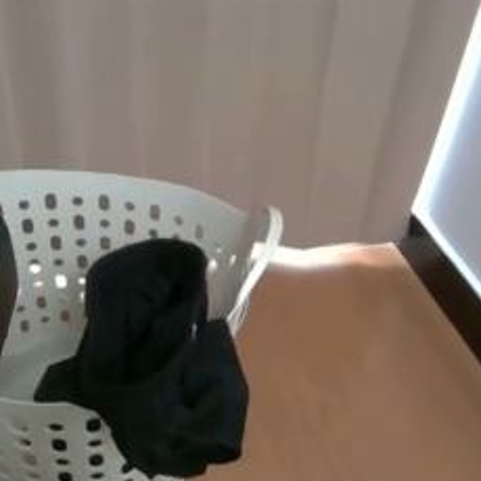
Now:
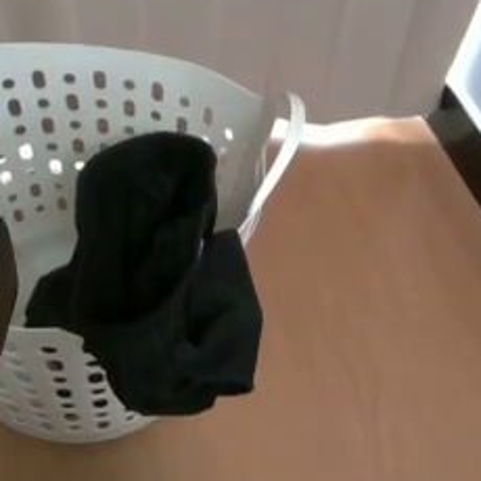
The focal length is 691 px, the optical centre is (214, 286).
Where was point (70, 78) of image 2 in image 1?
[78, 201]
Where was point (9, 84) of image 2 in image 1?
[24, 205]
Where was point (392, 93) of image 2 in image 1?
[363, 221]
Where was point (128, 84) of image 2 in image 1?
[129, 206]
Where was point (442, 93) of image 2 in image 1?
[409, 221]
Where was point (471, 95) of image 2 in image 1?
[436, 221]
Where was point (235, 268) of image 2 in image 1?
[224, 351]
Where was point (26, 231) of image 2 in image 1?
[30, 340]
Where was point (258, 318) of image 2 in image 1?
[245, 395]
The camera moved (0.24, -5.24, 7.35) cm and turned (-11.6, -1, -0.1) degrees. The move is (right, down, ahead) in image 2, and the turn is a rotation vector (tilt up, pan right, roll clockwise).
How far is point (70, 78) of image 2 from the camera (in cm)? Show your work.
In image 1: (78, 201)
Lens distortion: small
With the camera's turn undone = (78, 201) rotated by (11.6, 1, 0.1) degrees = (85, 54)
Shift in y = 54 - 78 = -24 px
Pixels from centre = 54 - 286 = -232 px
Depth = (focal length · move down - pixels from centre · move ahead) / shift = (691 · (-5.24) - (-232) · 7.35) / (-24) = (-3620.84 - (-1705.2)) / (-24) = -1915.64 / (-24) = 79.8 cm
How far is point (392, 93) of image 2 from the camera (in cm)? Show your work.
In image 1: (363, 221)
Lens distortion: small
With the camera's turn undone = (363, 221) rotated by (11.6, 1, 0.1) degrees = (382, 75)
Shift in y = 75 - 93 = -18 px
Pixels from centre = 75 - 286 = -211 px
Depth = (focal length · move down - pixels from centre · move ahead) / shift = (691 · (-5.24) - (-211) · 7.35) / (-18) = (-3620.84 - (-1550.85)) / (-18) = -2069.99 / (-18) = 115.0 cm
